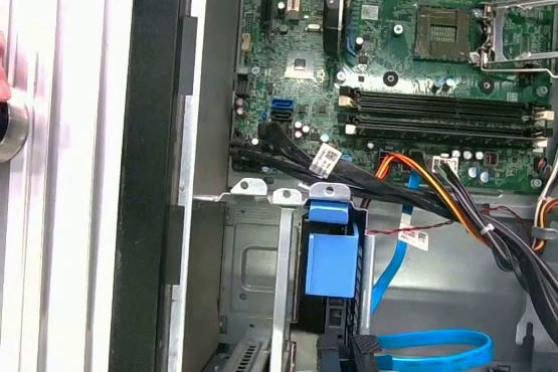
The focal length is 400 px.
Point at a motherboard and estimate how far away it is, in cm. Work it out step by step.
Position in the image: (360, 43)
Edge pixels: (238, 57), (547, 73)
Size in the image = sqrt((547 - 238)**2 + (73 - 57)**2) = 309 px
True size ~ 23.9 cm
Depth = focal length * true size / size in the image = 400 * 23.9 / 309 = 30.9 cm
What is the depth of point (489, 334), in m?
0.324
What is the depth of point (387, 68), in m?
0.310
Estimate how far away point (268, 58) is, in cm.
31.0
